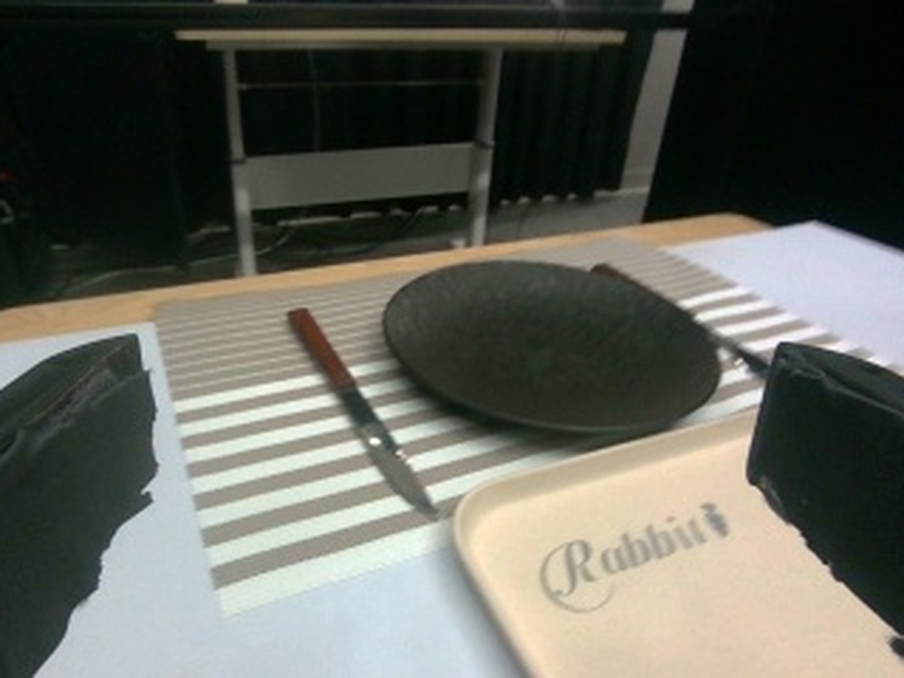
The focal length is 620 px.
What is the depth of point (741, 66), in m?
1.38
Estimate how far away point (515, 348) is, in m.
0.40
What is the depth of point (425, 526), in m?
0.28
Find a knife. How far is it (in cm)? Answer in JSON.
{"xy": [385, 456], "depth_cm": 31.5}
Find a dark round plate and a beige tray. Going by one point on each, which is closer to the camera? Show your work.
Dark round plate: pixel (543, 346), depth ~ 40.3 cm
Beige tray: pixel (645, 572), depth ~ 25.6 cm
Depths: 25.6 < 40.3
Answer: beige tray
